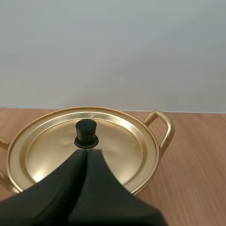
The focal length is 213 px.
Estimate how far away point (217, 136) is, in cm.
38.1
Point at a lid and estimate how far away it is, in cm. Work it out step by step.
Position in the image: (113, 143)
Endpoints: (8, 147), (158, 151)
Size in pixels = √((158 − 8)² + (151 − 147)²) = 150 px
Real size ≈ 16.5 cm
Distance from the camera = focal length × real size ÷ size in pixels = 213 × 16.5 ÷ 150 = 23.4 cm
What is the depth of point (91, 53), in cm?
39.3
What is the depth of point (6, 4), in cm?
34.9
